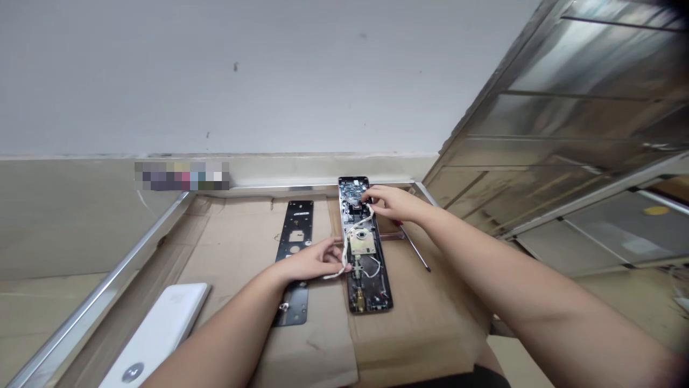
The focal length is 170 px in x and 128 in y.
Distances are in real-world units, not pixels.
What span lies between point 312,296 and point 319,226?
0.20 m

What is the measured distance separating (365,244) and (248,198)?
1.249ft

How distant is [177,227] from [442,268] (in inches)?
25.13

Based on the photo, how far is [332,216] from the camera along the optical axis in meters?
0.49

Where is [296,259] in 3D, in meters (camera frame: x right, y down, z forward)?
(-0.084, 0.153, 0.305)

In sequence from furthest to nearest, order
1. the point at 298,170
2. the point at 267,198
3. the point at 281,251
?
the point at 267,198, the point at 298,170, the point at 281,251

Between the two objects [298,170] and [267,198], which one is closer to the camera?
[298,170]

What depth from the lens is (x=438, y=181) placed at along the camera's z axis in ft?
1.90

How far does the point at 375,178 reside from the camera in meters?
0.50

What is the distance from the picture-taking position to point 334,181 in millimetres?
470

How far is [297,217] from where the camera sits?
0.47 m

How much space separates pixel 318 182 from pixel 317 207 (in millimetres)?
102

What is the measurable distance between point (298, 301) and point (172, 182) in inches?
17.83

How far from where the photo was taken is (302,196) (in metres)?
0.53

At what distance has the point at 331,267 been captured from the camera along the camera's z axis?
1.009ft

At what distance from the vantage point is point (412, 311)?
1.048 feet

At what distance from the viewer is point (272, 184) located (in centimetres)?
44.3

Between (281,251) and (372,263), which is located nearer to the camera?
(372,263)

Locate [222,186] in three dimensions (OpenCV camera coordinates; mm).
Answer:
(-309, -31, 433)

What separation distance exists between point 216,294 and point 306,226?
9.37 inches

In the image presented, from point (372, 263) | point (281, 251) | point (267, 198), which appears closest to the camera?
point (372, 263)

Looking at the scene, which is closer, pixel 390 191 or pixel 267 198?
pixel 390 191

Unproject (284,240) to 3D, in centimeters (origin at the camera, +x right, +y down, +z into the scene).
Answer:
(-14.7, 14.6, 41.7)
